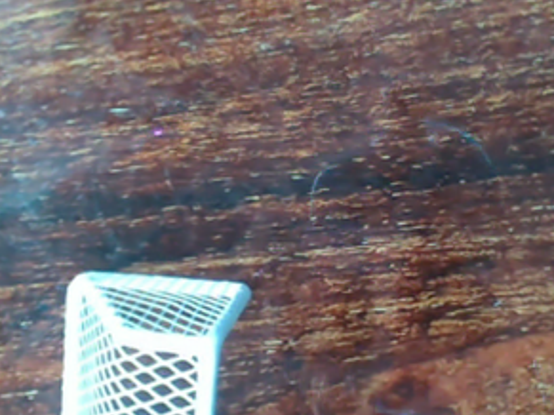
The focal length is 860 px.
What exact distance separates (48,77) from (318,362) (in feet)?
0.42

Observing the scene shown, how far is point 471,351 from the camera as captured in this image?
278mm

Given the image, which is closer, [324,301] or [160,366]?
[160,366]

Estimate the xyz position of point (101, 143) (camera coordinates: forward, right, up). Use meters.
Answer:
(0.285, -0.057, 0.020)

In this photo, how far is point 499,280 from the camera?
0.27 m

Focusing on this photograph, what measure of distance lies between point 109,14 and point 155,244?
7.4 centimetres

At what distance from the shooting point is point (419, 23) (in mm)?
268

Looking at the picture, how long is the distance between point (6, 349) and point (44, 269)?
3.2cm

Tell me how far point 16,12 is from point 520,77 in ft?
0.53

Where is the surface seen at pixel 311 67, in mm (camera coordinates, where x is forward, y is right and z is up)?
(274, 11, 44)

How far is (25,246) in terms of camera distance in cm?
29.3

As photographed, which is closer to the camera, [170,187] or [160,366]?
[160,366]

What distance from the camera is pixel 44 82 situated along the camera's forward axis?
285 millimetres

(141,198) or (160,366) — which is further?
(141,198)

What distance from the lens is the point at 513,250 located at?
0.892 feet

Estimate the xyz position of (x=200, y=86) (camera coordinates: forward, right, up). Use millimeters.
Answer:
(279, -24, 38)

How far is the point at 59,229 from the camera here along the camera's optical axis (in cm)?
29.1

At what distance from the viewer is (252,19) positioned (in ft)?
0.90

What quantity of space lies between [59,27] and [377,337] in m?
0.14

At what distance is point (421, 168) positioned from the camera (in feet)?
0.90

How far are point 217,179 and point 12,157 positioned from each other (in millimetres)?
68
